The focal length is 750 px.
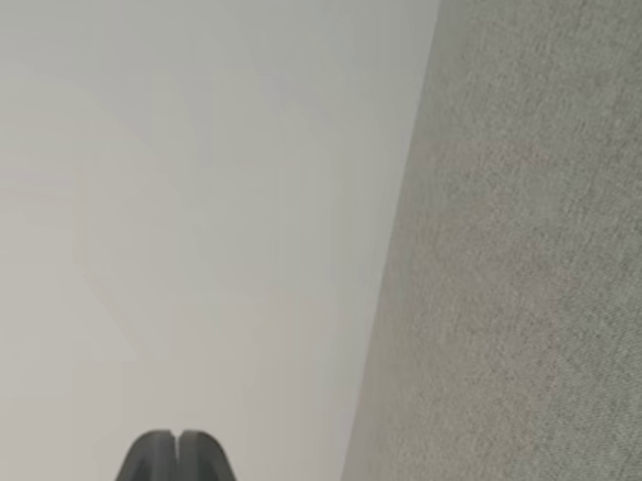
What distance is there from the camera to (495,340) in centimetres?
29.4

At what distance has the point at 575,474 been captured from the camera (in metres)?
0.238

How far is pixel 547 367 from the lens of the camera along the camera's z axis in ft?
0.842

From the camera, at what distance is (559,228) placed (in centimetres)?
25.6

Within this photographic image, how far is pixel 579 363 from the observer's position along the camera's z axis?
0.240 metres

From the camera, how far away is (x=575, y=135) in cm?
25.0

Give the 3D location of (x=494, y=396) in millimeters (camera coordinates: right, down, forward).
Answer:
(63, 59, 291)

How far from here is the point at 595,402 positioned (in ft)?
0.755

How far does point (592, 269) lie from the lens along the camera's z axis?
23.6cm

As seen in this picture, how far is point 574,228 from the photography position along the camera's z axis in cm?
24.7
